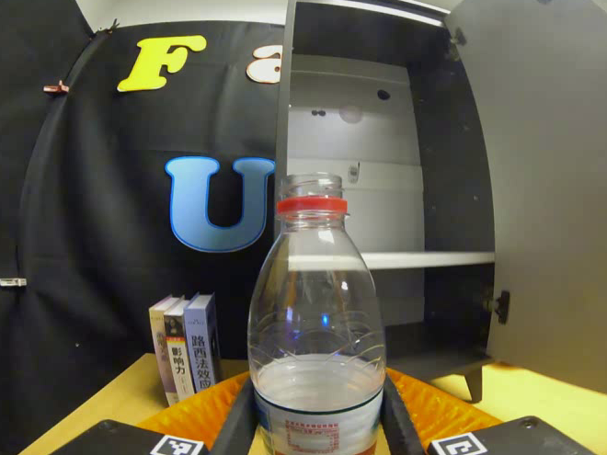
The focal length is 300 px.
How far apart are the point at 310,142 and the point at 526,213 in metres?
0.473

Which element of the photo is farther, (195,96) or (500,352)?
(195,96)

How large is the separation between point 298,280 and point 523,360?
41.9cm

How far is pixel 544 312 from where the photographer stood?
10.90 inches

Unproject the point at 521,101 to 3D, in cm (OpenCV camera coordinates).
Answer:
(32.5, -22.1, 31.5)

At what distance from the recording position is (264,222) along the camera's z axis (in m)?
0.782

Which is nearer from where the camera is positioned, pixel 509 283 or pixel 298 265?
pixel 298 265

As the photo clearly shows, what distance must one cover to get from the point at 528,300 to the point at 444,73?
1.811 ft

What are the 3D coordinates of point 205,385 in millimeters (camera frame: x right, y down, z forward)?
(-163, 290, 396)

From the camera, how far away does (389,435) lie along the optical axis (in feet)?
0.284

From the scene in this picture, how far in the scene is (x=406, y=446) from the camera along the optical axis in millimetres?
66

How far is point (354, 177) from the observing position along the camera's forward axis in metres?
0.642

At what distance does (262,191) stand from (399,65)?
22.45 inches

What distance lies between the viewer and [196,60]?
0.811m

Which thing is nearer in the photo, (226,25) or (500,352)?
(500,352)

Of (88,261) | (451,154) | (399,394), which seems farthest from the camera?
(88,261)

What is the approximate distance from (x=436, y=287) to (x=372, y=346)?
1.800 ft

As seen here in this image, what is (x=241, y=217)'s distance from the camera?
775mm

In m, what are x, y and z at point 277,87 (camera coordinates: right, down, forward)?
(-0.090, -0.518, 0.859)

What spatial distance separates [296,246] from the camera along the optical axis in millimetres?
110

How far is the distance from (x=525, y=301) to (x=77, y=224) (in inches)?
40.90

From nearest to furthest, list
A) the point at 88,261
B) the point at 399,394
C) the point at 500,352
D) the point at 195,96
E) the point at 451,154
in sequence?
the point at 399,394 → the point at 500,352 → the point at 451,154 → the point at 88,261 → the point at 195,96

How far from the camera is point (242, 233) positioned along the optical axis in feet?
2.520
